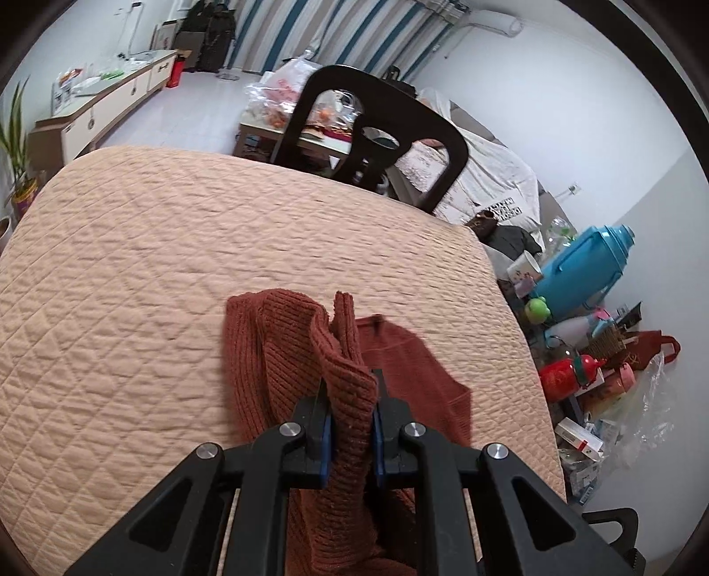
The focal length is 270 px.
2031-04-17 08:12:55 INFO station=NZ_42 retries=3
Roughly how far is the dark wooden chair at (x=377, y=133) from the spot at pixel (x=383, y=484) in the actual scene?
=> 62.7 cm.
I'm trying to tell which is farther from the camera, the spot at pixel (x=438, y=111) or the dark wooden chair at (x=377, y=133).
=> The spot at pixel (x=438, y=111).
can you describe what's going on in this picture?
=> a black gripper is holding up a reddish-brown ribbed cloth over a beige quilted surface, with a cluttered room in the background.
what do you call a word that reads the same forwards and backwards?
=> it's called a palindrome.
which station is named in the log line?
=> it's NZ_42
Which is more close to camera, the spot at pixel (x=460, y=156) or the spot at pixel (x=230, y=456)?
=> The spot at pixel (x=230, y=456).
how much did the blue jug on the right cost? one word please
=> unknown
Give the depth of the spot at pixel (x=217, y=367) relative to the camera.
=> 19.9 cm.
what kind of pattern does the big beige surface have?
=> it has a quilted pattern of stitched diamond shapes.
